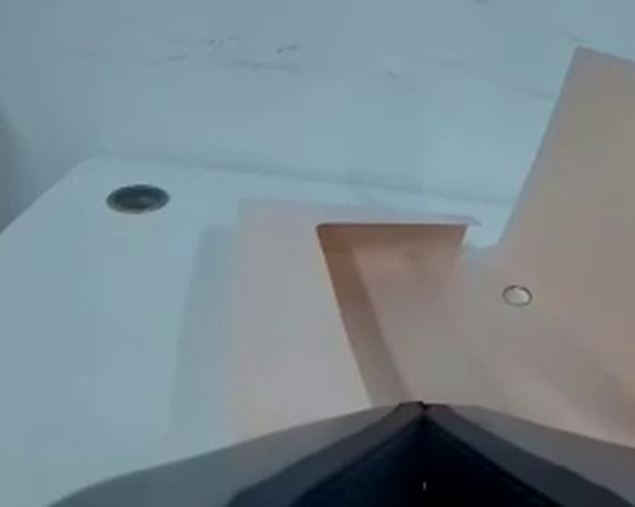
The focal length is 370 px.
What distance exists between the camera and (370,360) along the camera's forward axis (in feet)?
0.875

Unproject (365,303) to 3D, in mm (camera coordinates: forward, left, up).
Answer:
(316, -40, -43)

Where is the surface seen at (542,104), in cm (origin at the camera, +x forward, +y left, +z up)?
(50.4, -36.1, 24.9)

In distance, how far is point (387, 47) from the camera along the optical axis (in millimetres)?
456

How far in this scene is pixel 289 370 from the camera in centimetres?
17.8

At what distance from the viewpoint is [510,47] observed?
0.456 metres

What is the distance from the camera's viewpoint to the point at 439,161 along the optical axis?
545 millimetres

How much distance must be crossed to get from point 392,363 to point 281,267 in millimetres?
109

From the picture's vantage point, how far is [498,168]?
56.0cm

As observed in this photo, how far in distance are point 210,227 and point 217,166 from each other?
16.2 centimetres

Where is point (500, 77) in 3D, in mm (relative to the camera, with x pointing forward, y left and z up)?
(480, -269, 273)

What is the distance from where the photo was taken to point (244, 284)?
0.230 meters

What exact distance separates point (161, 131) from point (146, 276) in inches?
10.32

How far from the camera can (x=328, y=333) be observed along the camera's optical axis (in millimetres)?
197

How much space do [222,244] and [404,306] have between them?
0.184 meters

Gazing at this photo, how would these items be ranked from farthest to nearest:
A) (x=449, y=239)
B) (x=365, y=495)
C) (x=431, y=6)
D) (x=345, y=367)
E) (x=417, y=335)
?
(x=431, y=6) > (x=449, y=239) > (x=417, y=335) > (x=345, y=367) > (x=365, y=495)

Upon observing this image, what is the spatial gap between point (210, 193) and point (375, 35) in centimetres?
29.5

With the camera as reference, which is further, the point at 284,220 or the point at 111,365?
the point at 284,220

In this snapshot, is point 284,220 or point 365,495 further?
point 284,220

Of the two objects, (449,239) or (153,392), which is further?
(449,239)

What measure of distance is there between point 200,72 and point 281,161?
0.527 feet

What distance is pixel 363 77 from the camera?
0.476 metres

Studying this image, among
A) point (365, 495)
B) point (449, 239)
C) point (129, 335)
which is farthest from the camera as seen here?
point (449, 239)
